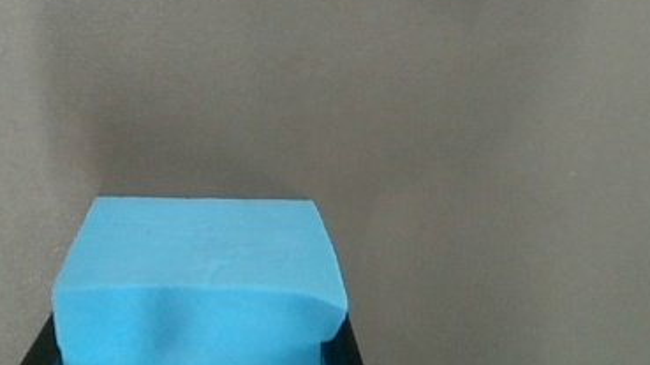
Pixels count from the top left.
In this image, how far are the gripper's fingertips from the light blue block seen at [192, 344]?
It's 3.8 cm.
